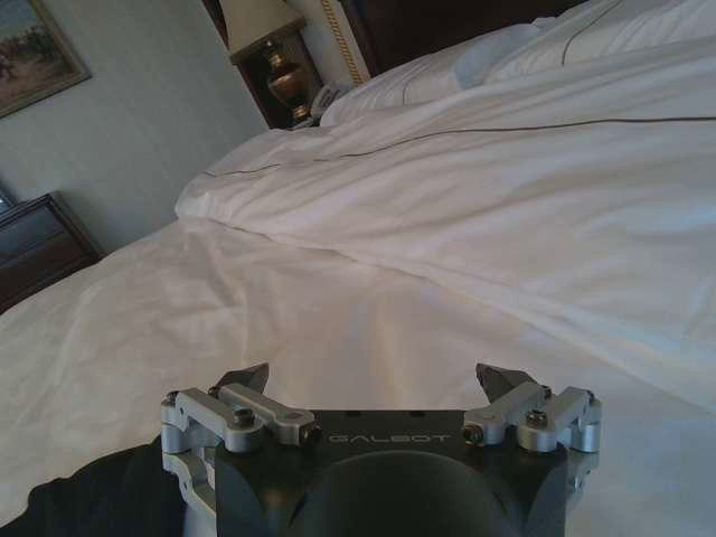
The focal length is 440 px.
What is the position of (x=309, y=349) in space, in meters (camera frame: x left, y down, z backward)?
(0.040, 0.072, -0.410)

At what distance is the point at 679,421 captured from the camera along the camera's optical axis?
0.733 feet

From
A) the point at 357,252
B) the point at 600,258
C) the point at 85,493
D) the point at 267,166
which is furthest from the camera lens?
the point at 267,166

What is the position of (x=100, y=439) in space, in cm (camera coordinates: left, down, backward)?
(27.0, 17.8, -46.5)

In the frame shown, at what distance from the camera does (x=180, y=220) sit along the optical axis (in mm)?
1390

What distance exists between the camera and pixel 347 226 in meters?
0.535

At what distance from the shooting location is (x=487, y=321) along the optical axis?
33.8 centimetres

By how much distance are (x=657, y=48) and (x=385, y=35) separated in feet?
4.983

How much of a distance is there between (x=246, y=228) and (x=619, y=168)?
2.174ft

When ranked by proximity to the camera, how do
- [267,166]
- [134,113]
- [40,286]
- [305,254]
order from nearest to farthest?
[305,254] → [267,166] → [40,286] → [134,113]

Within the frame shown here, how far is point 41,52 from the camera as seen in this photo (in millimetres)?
2765

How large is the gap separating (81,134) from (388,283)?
10.694 ft

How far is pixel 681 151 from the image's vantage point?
30.1 cm

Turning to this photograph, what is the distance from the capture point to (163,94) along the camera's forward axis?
3.138 m

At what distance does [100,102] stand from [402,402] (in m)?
3.420

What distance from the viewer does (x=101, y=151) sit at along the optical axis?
302.2 centimetres

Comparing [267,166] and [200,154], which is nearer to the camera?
[267,166]

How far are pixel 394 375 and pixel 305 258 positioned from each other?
0.316 meters

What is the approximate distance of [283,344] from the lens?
0.462 m

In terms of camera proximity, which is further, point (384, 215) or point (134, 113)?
point (134, 113)

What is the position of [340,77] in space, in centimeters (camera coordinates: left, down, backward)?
(6.2, -101.4, -227.0)

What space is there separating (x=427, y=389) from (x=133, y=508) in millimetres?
230

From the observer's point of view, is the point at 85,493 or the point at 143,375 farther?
the point at 143,375
